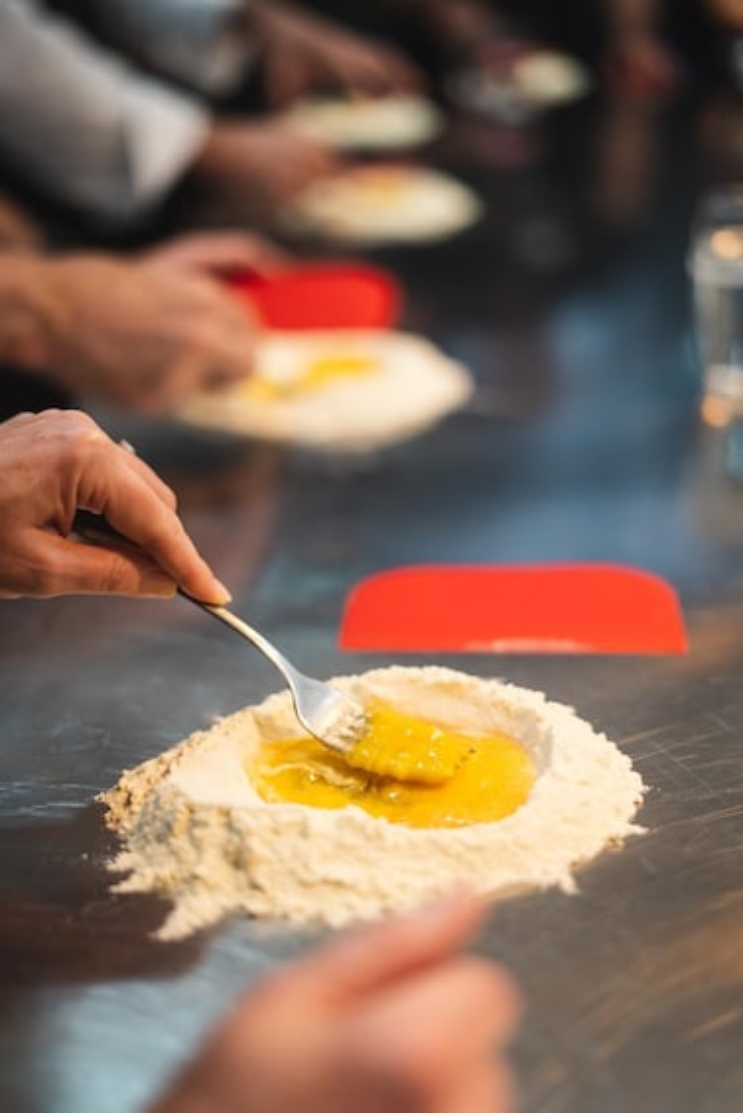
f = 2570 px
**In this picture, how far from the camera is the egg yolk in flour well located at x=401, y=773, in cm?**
89.4 cm

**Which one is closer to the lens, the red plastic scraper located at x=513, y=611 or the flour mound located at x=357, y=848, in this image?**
the flour mound

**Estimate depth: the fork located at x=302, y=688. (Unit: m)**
0.944 m

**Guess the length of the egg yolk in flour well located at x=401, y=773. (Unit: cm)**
10.1 cm

